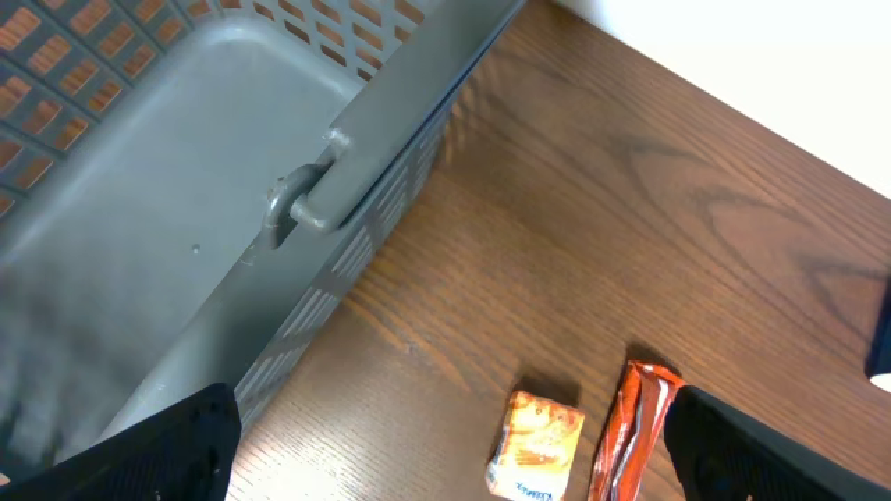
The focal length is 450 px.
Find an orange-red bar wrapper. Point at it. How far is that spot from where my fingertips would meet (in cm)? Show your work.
Where the fingertips would meet: at (445, 411), depth ≈ 9.5 cm
Orange-red bar wrapper: at (650, 384), depth ≈ 35.0 cm
Ahead = object depth − fingertip depth = 35.0 − 9.5 = 25.5 cm
Right of the fingertips ≈ 15.7 cm
Down from the fingertips ≈ 7.0 cm
Distance = √(ahead² + right² + down²) = √(25.5² + 15.7² + 7.0²) = 30.8 cm
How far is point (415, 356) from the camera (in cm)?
36.3
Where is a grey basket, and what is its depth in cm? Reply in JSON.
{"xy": [215, 167], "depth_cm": 37.6}
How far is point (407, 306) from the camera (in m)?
0.370
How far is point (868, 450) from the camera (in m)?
0.371
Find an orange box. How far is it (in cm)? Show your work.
Position in the image: (531, 465)
Edges: (502, 441), (571, 463)
Apparent size = √((571 − 502)² + (463 − 441)²) = 72 px
True size ≈ 5.2 cm
Distance from the camera = focal length × true size ÷ apparent size = 450 × 5.2 ÷ 72 = 32.5 cm
